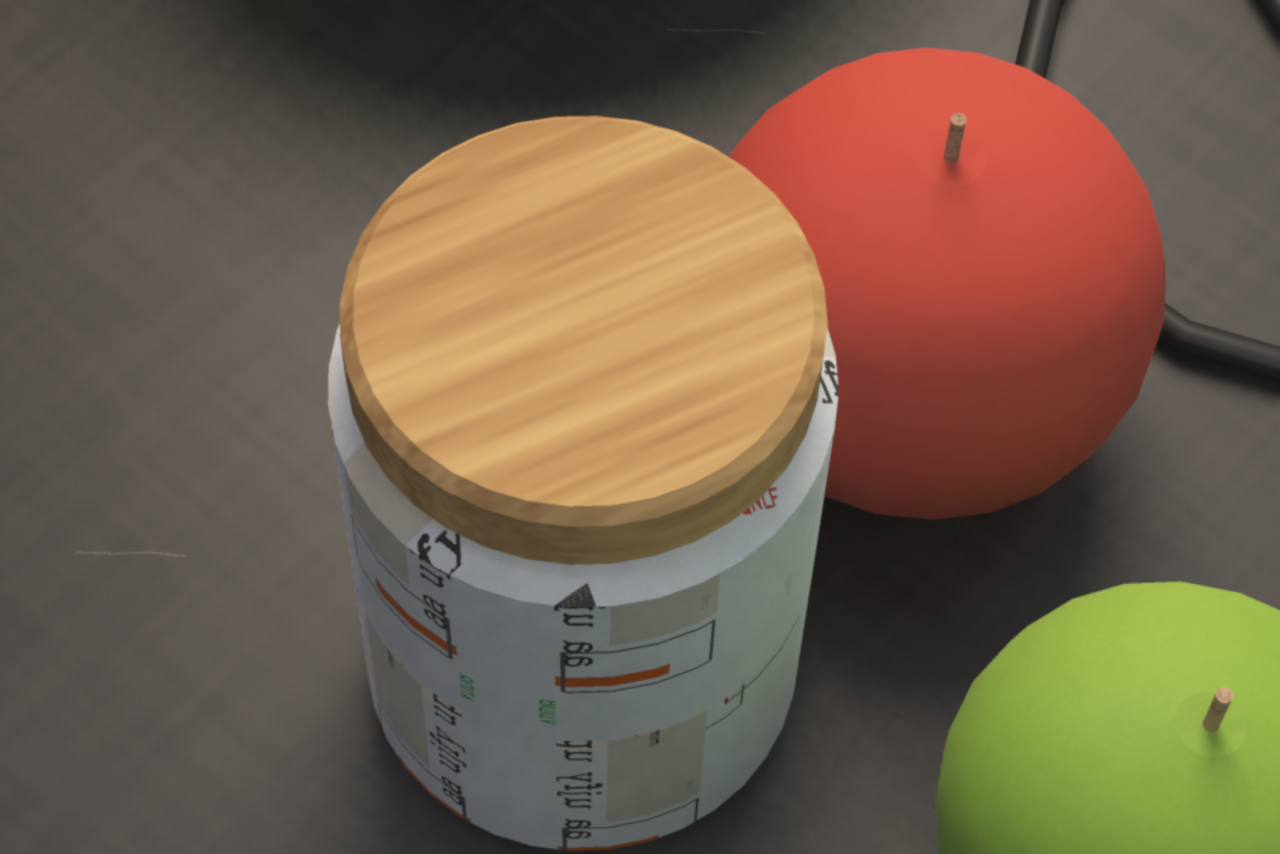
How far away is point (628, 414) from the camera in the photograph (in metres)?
0.39

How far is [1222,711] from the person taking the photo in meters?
0.41

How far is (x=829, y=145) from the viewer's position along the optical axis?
18.22 inches

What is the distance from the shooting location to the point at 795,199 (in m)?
0.46

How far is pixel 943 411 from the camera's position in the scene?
45.6 centimetres

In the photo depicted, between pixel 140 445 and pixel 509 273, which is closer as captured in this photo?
pixel 509 273

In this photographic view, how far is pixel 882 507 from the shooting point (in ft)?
1.57

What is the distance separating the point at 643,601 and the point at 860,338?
0.08 m

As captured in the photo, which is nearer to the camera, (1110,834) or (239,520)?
(1110,834)

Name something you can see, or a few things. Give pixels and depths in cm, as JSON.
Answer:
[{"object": "jar", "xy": [582, 474], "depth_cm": 38.0}]

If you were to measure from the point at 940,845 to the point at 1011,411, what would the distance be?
2.79 inches

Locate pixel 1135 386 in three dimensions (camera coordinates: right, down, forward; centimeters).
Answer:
(8.3, -0.7, 47.6)

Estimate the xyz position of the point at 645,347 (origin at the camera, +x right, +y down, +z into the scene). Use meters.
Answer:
(0.001, -0.011, 0.390)

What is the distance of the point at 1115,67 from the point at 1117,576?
114 millimetres

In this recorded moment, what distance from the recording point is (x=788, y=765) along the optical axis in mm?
484

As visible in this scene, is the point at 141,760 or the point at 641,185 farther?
the point at 141,760

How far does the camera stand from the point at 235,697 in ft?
1.60

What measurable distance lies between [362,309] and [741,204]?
5.6cm
